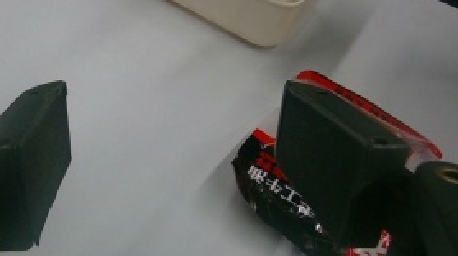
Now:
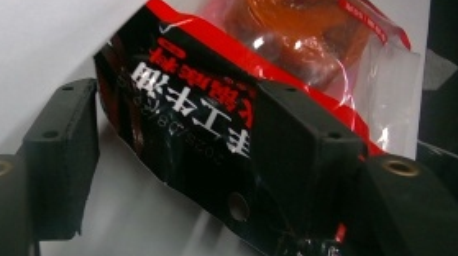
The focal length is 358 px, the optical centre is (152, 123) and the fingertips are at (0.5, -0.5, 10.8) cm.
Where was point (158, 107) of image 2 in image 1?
[261, 188]
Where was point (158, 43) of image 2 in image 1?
[260, 155]
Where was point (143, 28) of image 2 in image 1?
[252, 147]
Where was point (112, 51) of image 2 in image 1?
[238, 160]
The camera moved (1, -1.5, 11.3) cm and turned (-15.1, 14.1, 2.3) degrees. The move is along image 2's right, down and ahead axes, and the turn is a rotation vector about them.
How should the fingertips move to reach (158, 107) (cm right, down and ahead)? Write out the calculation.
Same point in image 1: (261, 188)
Lens distortion: small, but there's too little parallax to triangulate reliably
Depth by eye: about 10.7 cm
Right of the camera = (x - centre x) * depth / focal length = (158 - 152) * 10.7 / 358 = 0.2 cm
Down from the camera = (y - centre y) * depth / focal length = (107 - 123) * 10.7 / 358 = -0.5 cm
From the fingertips = (right, down, depth) - fingertips = (0.2, -0.5, 10.7) - (0.5, -0.5, 10.8) = (-0.3, 0.0, -0.1) cm
Is that point where the fingertips would close? yes
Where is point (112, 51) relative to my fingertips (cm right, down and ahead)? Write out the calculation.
Same point in image 1: (238, 160)
Lens distortion: small
Corrected for the turn = (238, 160) rotated by (15.1, -14.1, -2.3) degrees = (148, 63)
Shift in x = 148 - 112 = 36 px
Pixels from centre = 148 - 152 = -4 px
Depth = (focal length * move right - pixels from centre * move ahead) / shift = (358 * 1 - (-4) * 11.3) / 36 = (358 - (-45.2)) / 36 = 403.2 / 36 = 11.2 cm
Right of the camera = (x - centre x) * depth / focal length = (112 - 152) * 11.2 / 358 = -1.3 cm
Down from the camera = (y - centre y) * depth / focal length = (51 - 123) * 11.2 / 358 = -2.3 cm
From the fingertips = (right, down, depth) - fingertips = (-1.3, -2.3, 11.2) - (0.5, -0.5, 10.8) = (-1.8, -1.8, 0.4) cm
Is that point where the fingertips would close? maybe
